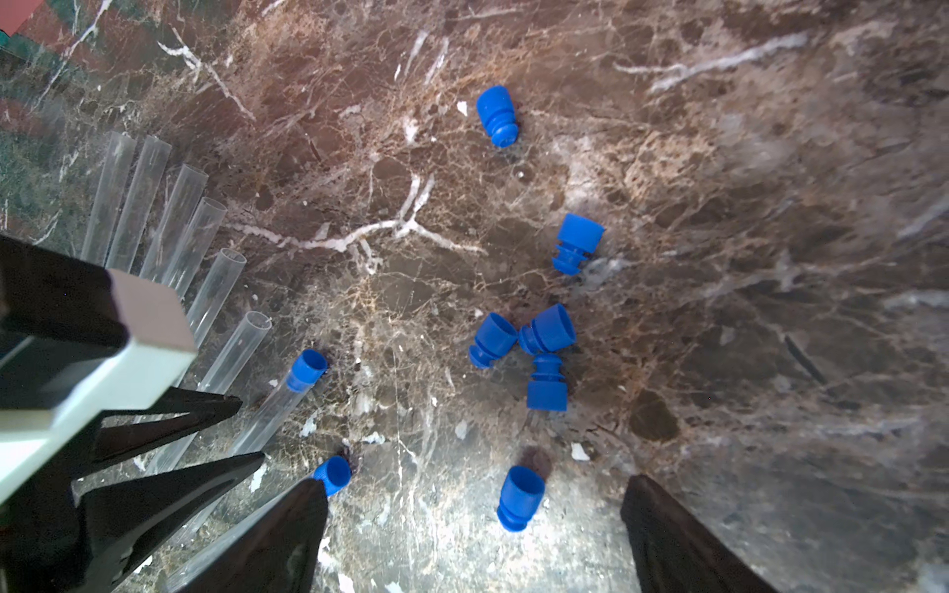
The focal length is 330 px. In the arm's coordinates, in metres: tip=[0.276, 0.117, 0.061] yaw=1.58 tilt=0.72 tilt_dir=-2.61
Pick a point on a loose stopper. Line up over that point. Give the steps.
Loose stopper: pixel (521, 498)
Going straight down, the gripper lands at: (519, 449)
Gap right in the image ~ 0.004 m
Gap up in the image ~ -0.013 m
Image right, in the arm's axes = (cos(yaw), sin(yaw)) = (cos(1.58), sin(1.58)) = (-0.009, 1.000)
Image up, in the arm's axes = (-sin(yaw), cos(yaw)) = (-1.000, -0.009)
Move = gap right * image right + gap up * image up = 0.004 * (-0.009, 1.000) + (-0.013) * (-1.000, -0.009) = (0.013, 0.004) m
New position = tip + move = (0.276, 0.117) + (0.013, 0.004) = (0.289, 0.121) m
Length of the move = sqrt(0.013**2 + 0.004**2) = 0.014 m
Lined up already (within 0.02 m)? 0.014 < 0.02, so yes
